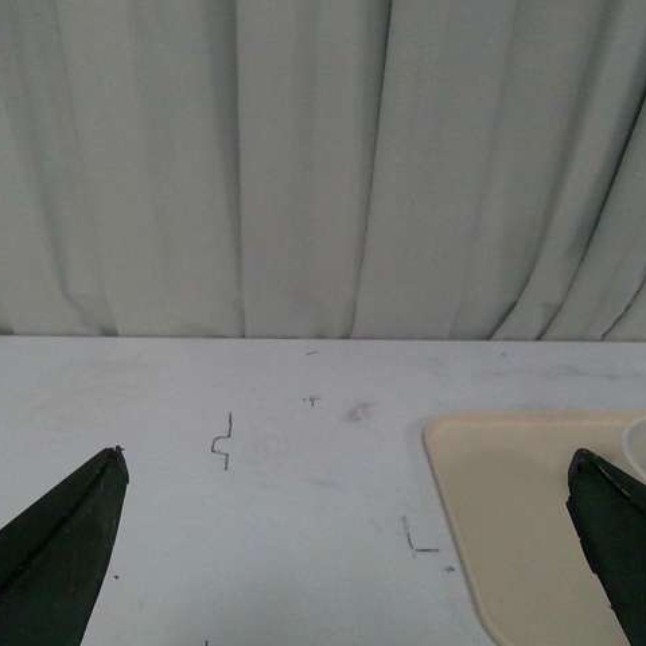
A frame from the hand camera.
Q1. Looking at this frame, should the TCP go left to align with the beige plate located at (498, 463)?
A1. No.

Q2. How far is it, along the gripper's heading, from the fingertips to the beige plate (inches)?
A2. 10.2 in.

Q3. The beige plate: does the gripper go up or down in its camera picture to point straight at it?
A3. Down.

